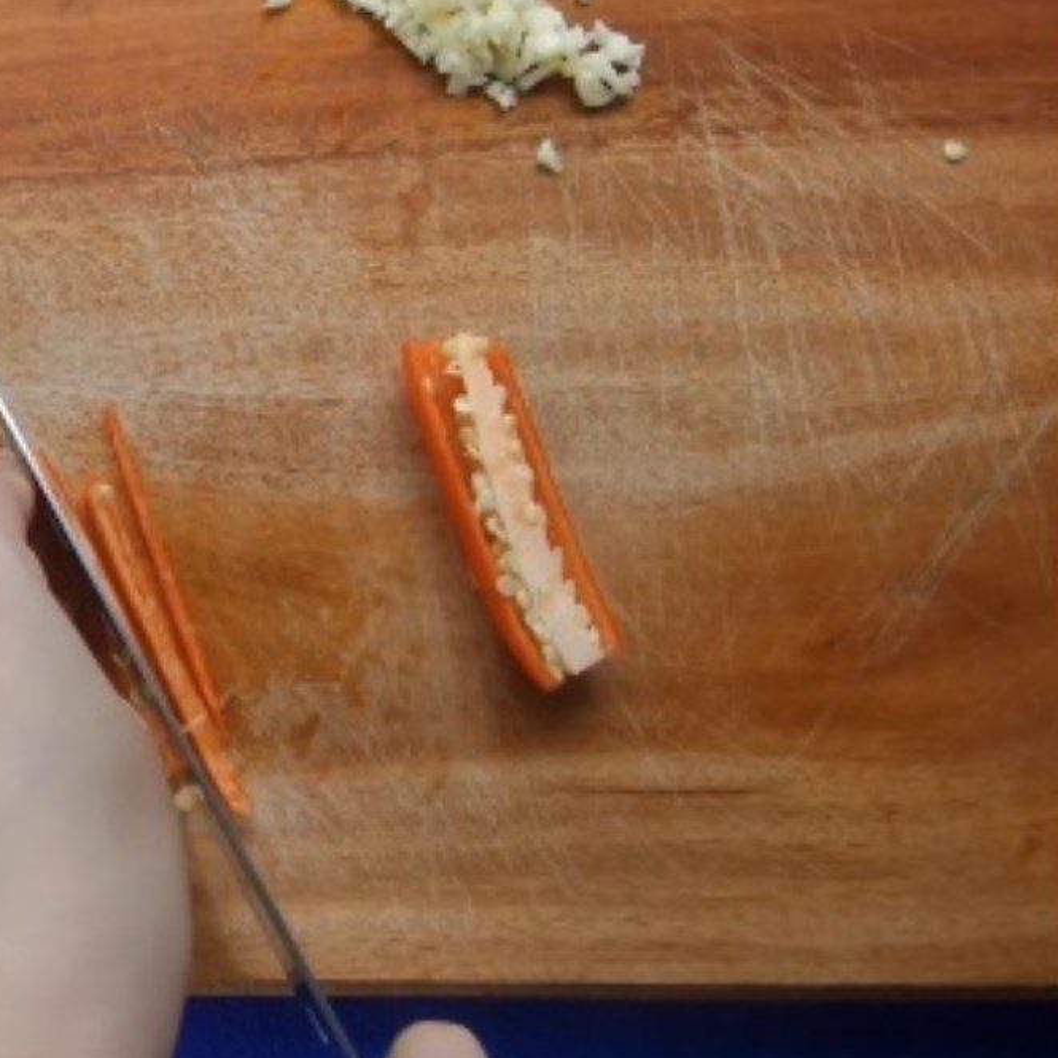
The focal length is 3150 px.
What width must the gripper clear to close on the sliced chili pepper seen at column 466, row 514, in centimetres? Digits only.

2.2

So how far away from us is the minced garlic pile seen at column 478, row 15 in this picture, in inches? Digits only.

25.2

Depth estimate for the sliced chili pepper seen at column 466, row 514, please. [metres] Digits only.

0.625

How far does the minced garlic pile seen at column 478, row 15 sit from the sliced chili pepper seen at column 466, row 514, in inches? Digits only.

4.0

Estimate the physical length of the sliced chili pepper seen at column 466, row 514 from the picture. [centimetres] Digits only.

7.2

